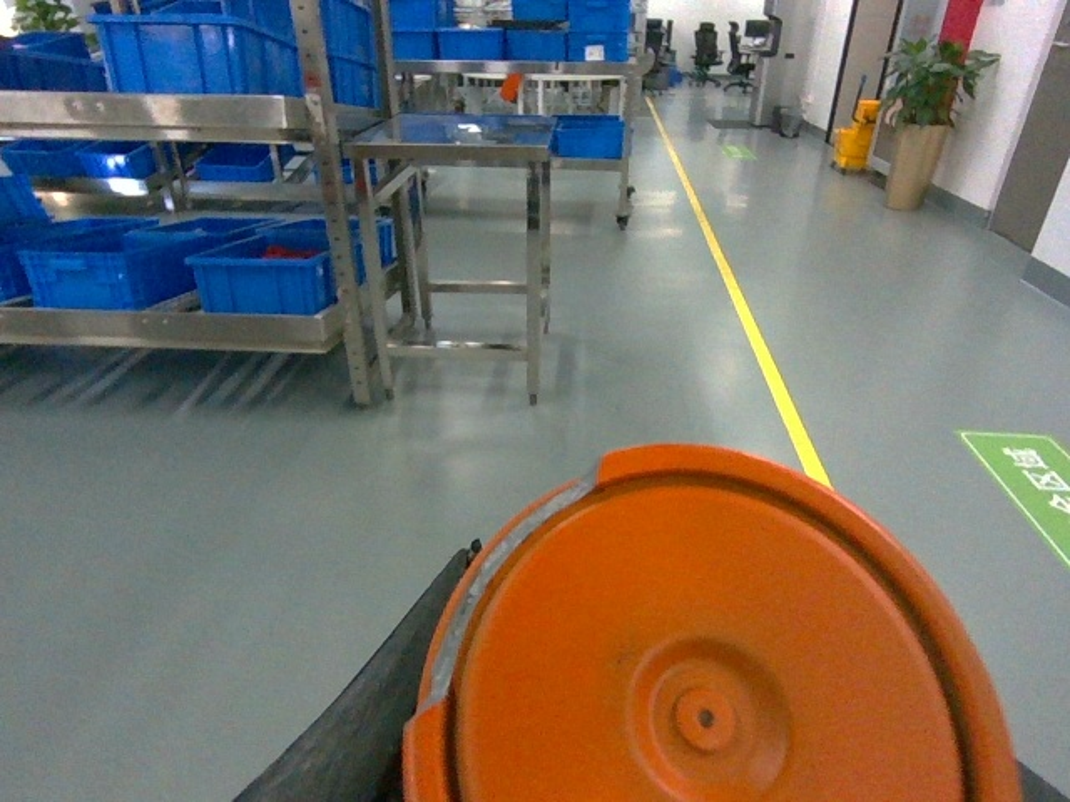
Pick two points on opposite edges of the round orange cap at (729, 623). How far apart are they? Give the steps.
Actual span ~ 5.5 cm
Opposite edges: (438, 623), (960, 623)
Span in pixels = 960 - 438 = 522 px
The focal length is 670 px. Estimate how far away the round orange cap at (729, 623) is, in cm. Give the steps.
Distance = focal length * actual span / span in pixels = 670 * 5.5 / 522 = 7.1 cm
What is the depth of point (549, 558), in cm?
7.6
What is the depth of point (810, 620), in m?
0.072
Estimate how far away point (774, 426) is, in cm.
207.9
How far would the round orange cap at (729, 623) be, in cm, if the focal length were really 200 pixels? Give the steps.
Distance = focal length * actual span / span in pixels = 200 * 5.5 / 522 = 2.1 cm
